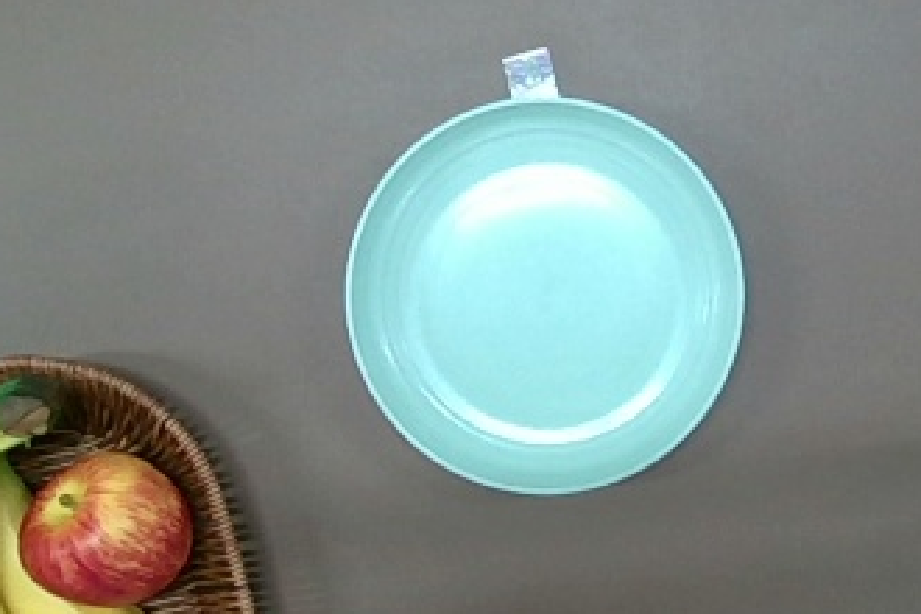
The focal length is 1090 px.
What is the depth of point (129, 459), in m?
0.532
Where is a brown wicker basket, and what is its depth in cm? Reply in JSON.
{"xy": [113, 411], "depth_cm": 54.9}
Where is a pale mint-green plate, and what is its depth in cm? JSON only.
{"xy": [545, 291], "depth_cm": 55.4}
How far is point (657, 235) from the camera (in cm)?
54.8
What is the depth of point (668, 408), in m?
0.546
